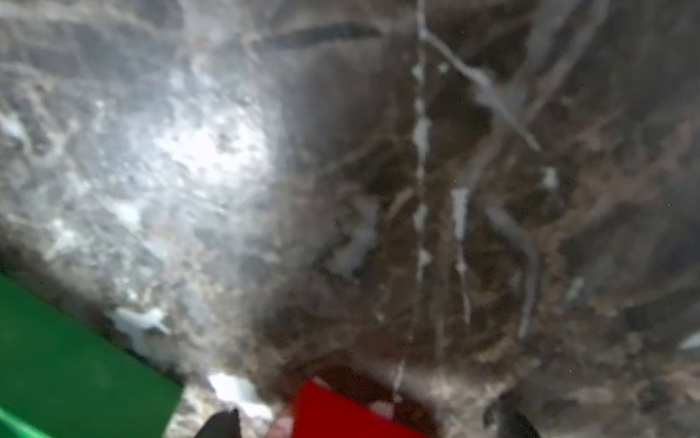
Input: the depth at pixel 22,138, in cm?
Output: 8.2 cm
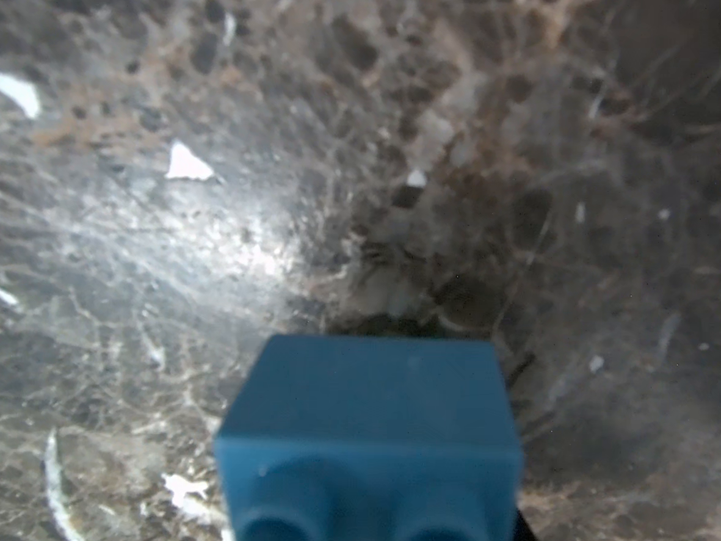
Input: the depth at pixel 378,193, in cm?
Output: 7.0 cm
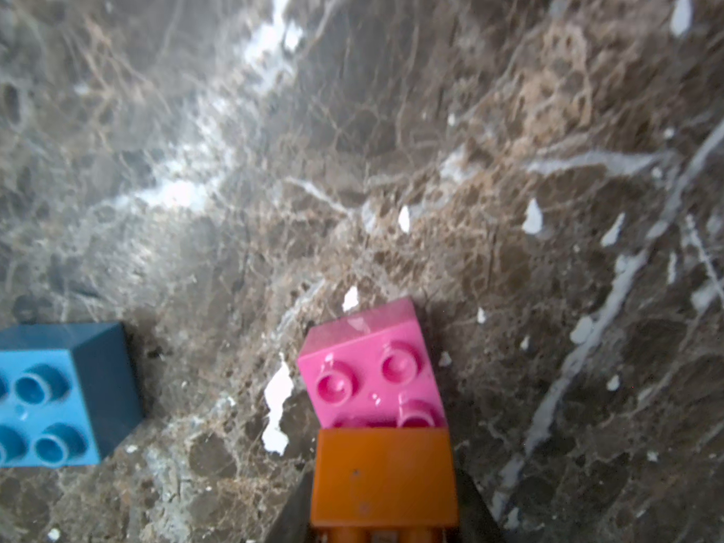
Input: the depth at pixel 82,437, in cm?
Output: 9.6 cm
